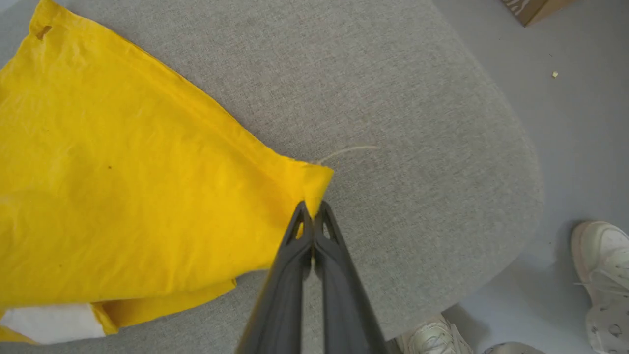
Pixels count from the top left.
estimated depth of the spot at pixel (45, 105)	19.0 centimeters
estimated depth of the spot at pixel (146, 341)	16.3 centimeters
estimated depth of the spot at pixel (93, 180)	17.2 centimeters
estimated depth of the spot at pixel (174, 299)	15.8 centimeters
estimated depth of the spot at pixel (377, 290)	15.5 centimeters
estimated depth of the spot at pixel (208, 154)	16.7 centimeters
